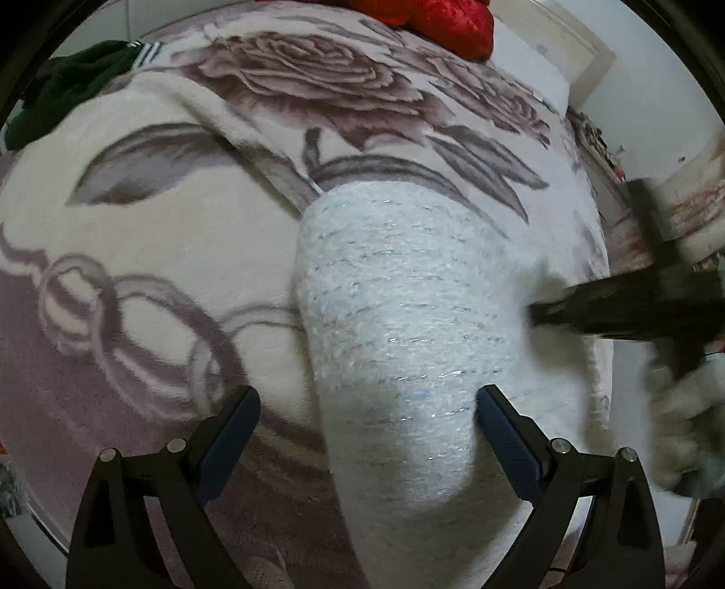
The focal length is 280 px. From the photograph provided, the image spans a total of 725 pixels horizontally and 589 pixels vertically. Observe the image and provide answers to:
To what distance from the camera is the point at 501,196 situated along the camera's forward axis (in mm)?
347

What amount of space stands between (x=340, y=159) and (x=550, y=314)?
0.883ft

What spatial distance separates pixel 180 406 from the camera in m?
0.162

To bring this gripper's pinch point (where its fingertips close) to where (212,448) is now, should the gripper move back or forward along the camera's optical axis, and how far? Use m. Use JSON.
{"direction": "back", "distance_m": 0.059}

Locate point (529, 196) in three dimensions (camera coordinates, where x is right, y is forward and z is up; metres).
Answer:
(0.283, 0.374, 0.189)

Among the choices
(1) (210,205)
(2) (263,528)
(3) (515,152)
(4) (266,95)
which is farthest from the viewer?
(3) (515,152)

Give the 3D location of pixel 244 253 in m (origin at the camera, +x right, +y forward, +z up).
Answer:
(-0.092, 0.209, 0.046)

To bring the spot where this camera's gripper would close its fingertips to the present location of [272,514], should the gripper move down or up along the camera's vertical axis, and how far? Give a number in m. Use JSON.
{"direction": "down", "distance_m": 0.114}

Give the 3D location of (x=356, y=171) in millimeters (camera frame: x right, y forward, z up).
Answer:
(-3, 273, 148)

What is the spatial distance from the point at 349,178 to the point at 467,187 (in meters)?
0.167

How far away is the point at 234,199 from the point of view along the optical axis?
220 millimetres

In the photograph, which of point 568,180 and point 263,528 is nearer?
point 263,528

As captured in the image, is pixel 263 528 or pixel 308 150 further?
pixel 308 150

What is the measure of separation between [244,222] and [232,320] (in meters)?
0.086

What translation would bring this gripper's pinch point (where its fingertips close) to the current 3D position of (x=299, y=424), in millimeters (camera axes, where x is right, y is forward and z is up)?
(-42, 54, -46)

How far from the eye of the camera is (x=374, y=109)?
329mm

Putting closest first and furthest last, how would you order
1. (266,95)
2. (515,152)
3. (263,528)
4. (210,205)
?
(263,528) < (210,205) < (266,95) < (515,152)

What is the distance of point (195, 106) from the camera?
22.2 centimetres

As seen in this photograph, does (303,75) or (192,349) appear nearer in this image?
(192,349)

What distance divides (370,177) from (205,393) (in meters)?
0.256

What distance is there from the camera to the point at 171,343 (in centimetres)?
17.2

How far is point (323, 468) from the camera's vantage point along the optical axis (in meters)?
0.179

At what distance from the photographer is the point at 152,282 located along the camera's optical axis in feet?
0.585

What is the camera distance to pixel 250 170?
233 mm

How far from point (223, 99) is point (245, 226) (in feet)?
0.652

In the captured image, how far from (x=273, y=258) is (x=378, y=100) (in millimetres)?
329

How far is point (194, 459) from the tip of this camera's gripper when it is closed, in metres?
0.083
